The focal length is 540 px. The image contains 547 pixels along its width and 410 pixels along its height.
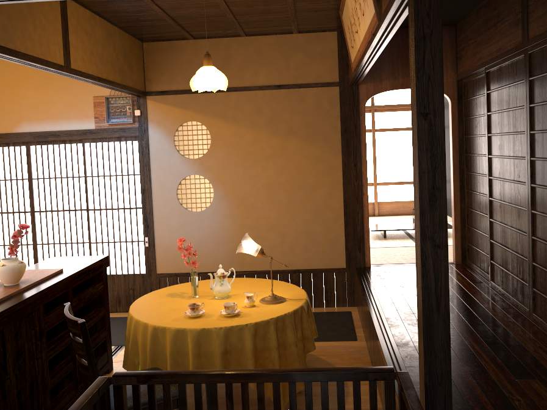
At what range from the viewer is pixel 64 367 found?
149 inches

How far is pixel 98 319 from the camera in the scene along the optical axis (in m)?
4.38

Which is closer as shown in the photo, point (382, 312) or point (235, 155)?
point (382, 312)

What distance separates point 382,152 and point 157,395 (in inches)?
468

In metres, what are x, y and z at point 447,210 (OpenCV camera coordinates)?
(3.16, 0.09, 9.75)

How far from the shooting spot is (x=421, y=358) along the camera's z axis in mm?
2169

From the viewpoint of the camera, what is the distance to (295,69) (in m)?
5.84

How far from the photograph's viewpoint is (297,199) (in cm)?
599

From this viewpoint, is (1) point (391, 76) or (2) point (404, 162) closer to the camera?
(1) point (391, 76)

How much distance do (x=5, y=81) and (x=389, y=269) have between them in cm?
478

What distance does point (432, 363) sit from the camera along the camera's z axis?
2.11 m

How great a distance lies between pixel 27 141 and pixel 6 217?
2.81 m

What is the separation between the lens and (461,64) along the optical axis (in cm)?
554

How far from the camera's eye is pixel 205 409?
3.86 meters

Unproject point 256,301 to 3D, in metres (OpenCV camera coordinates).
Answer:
(-0.12, 0.70, 3.97)

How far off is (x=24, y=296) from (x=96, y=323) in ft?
4.12

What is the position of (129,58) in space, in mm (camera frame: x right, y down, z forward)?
(-1478, -1500, 5513)

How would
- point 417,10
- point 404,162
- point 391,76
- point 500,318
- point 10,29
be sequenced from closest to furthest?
1. point 417,10
2. point 10,29
3. point 500,318
4. point 391,76
5. point 404,162

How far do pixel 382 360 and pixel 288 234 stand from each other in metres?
2.59

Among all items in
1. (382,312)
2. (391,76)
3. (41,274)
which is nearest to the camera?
(41,274)

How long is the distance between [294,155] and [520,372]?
133 inches

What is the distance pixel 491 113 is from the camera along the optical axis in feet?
15.3

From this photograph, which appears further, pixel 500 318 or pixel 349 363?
pixel 349 363
